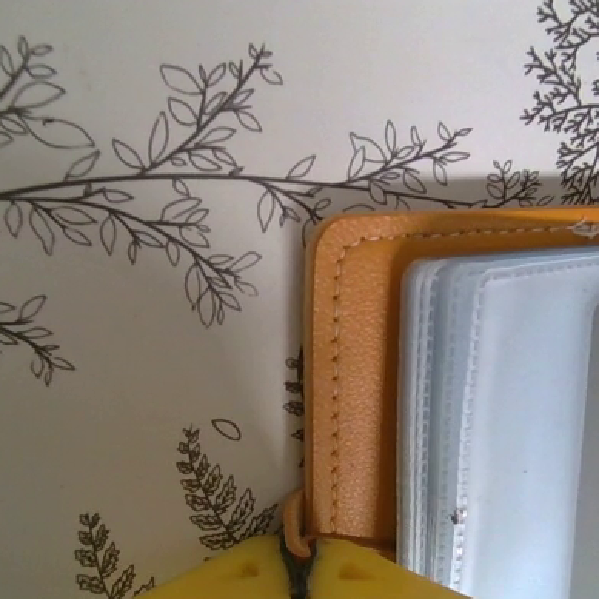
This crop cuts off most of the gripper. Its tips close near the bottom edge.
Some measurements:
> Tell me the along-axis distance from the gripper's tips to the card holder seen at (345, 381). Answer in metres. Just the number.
0.007
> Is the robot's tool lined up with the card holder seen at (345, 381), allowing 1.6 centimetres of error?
No
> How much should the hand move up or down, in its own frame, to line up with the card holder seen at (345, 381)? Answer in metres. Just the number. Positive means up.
0.030
